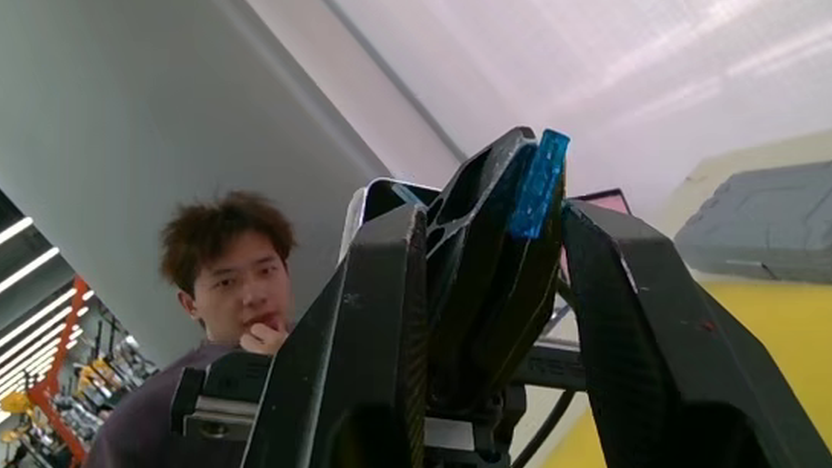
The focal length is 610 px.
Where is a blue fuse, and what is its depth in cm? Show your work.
Pixel: (539, 184)
Opposite edges: (521, 237), (558, 132)
Apparent size = √((558 - 521)² + (237 - 132)²) = 111 px
Physical size ≈ 1.8 cm
Depth = focal length · physical size / apparent size = 610 · 1.8 / 111 = 9.9 cm
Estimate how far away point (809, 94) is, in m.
0.812
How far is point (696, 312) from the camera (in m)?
0.069
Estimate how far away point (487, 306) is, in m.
0.108
